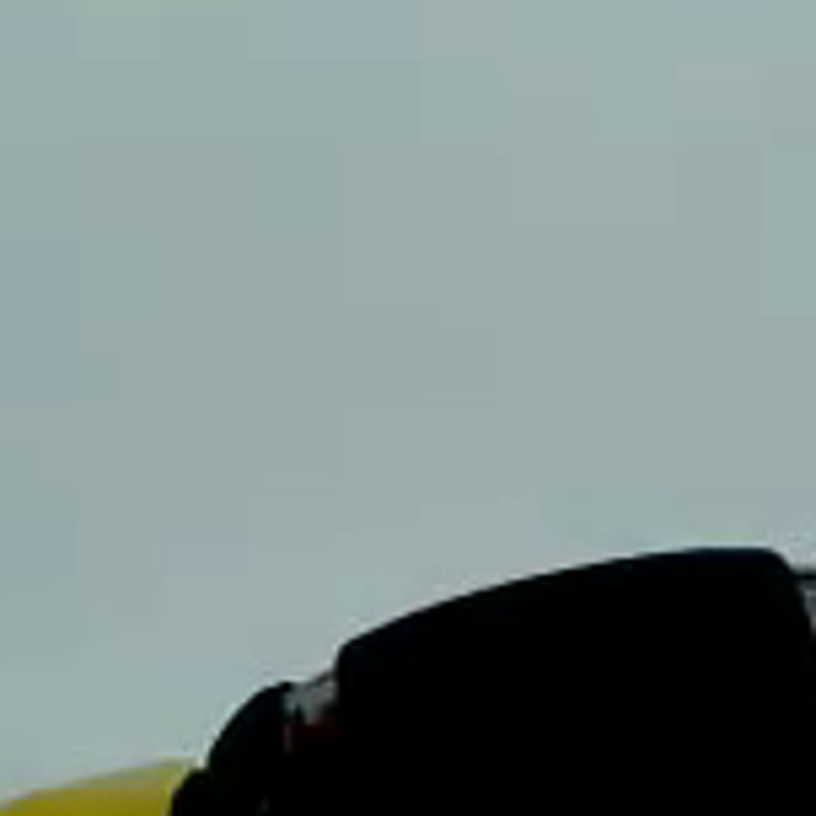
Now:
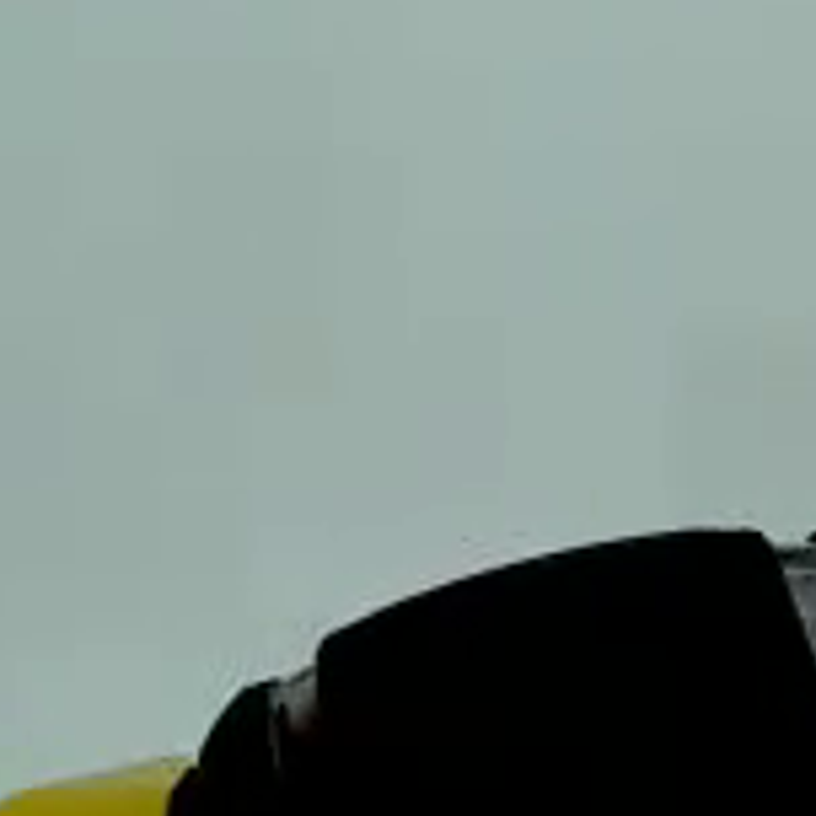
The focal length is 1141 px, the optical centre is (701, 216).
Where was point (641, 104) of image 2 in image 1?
[700, 125]
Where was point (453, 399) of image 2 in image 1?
[497, 406]
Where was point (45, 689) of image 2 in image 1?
[67, 664]
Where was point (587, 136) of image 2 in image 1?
[645, 153]
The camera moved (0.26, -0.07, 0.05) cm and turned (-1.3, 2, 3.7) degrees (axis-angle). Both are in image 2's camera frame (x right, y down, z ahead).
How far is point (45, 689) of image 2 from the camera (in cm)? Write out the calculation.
Match in image 1: (67, 664)
Lens distortion: too large to triangulate
Depth by eye ≈ 13.1 cm
